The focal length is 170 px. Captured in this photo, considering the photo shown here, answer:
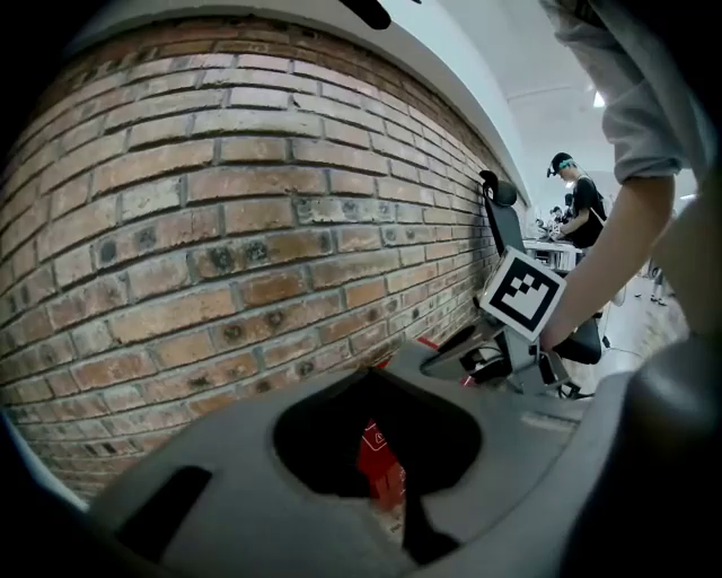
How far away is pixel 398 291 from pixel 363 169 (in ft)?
1.026

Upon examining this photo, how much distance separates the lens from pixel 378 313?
1.376 feet

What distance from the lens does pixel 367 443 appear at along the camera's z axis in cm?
23.3

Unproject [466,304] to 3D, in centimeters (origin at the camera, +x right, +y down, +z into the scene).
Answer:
(50.7, 8.4, 77.2)

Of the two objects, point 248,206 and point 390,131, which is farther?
point 390,131

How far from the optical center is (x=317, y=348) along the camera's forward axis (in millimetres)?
333

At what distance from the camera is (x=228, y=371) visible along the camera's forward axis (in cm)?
23.3

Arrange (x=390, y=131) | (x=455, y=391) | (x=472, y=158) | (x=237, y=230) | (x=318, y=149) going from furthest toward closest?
(x=472, y=158) > (x=390, y=131) > (x=318, y=149) > (x=237, y=230) > (x=455, y=391)

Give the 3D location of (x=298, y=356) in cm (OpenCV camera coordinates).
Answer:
(-13.0, 13.6, 31.0)

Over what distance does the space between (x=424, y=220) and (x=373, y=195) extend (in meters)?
0.200

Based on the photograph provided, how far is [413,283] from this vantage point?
48.5cm

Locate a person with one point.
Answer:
(580, 203)

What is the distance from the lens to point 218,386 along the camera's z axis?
22.1 centimetres

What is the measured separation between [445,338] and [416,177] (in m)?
0.625

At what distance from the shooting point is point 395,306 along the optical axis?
0.454 m

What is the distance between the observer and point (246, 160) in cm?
20.4

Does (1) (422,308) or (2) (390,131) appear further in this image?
(1) (422,308)

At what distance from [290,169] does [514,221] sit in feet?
3.696
